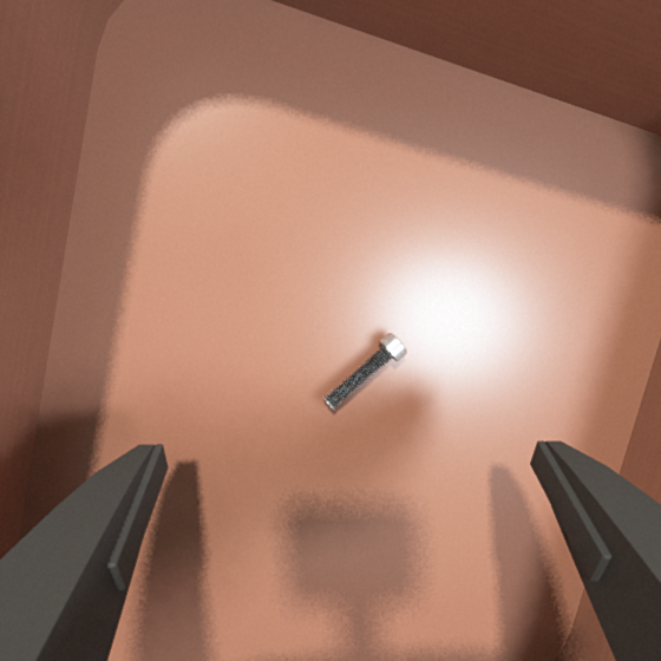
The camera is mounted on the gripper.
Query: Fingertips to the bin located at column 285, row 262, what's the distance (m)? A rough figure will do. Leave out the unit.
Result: 0.06
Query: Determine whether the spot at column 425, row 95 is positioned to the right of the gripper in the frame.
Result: yes
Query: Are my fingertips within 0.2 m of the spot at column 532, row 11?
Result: yes
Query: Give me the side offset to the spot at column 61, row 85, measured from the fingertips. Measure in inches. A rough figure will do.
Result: left 3
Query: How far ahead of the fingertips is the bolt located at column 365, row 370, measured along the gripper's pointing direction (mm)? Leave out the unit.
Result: 32
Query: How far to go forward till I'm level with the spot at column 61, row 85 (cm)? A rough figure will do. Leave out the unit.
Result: 4
